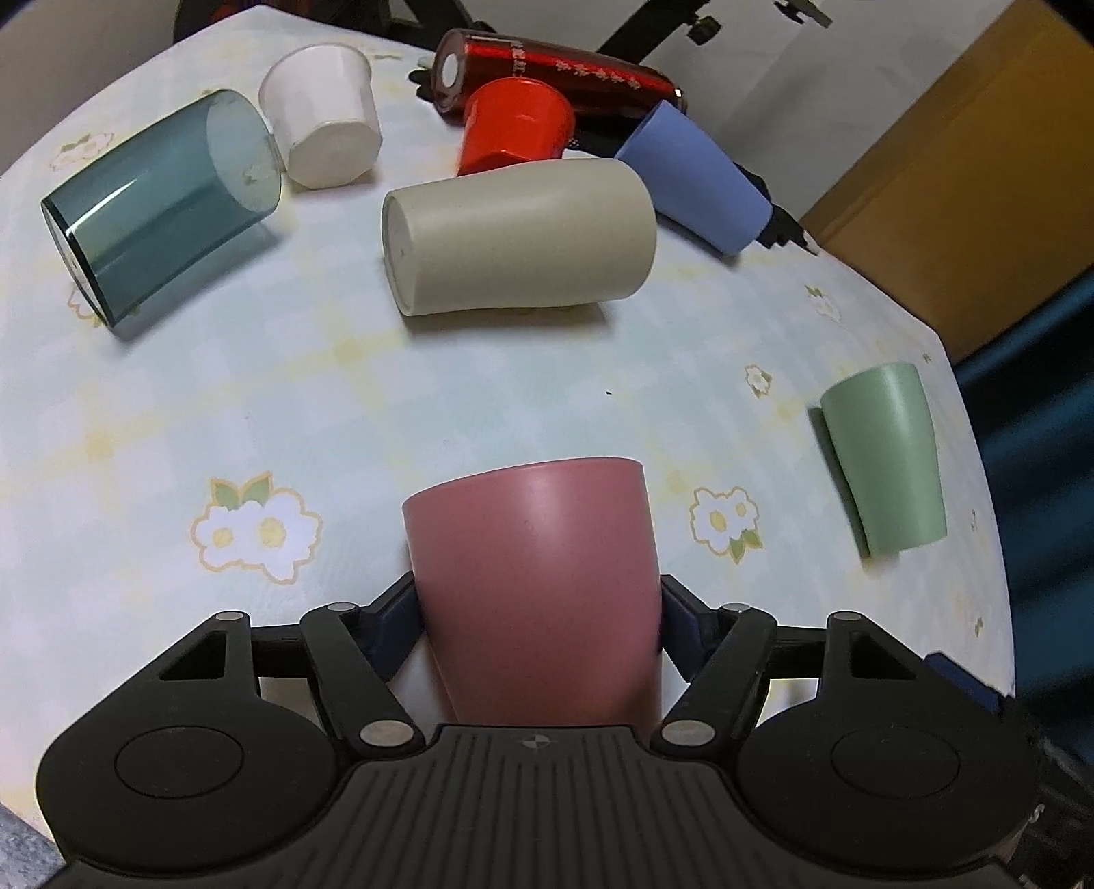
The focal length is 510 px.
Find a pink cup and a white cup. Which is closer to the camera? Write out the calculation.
Pink cup: at (533, 566), depth ≈ 11.1 cm
White cup: at (316, 100), depth ≈ 17.5 cm
Compare the depths: 11.1 < 17.5
Closer: pink cup
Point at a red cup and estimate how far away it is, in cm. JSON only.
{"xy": [514, 118], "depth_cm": 21.7}
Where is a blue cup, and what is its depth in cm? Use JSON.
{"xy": [692, 183], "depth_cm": 27.8}
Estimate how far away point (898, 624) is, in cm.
26.3
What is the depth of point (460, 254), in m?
0.17
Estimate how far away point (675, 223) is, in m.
0.32
